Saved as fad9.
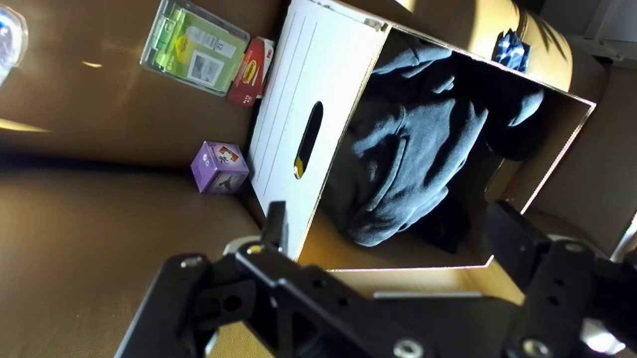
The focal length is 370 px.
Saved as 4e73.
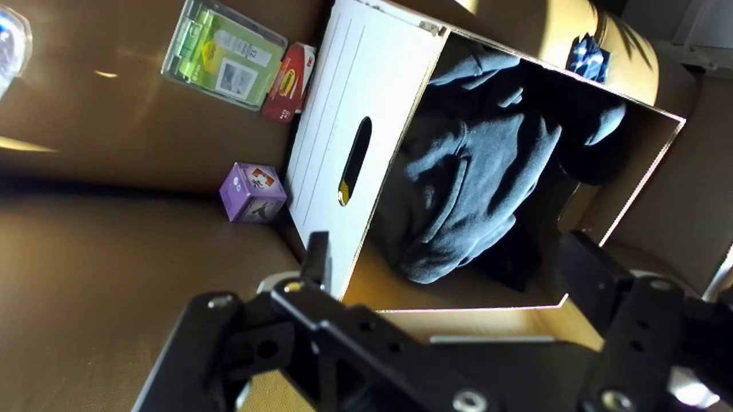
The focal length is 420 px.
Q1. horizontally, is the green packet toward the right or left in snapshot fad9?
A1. left

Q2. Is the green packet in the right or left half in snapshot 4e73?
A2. left

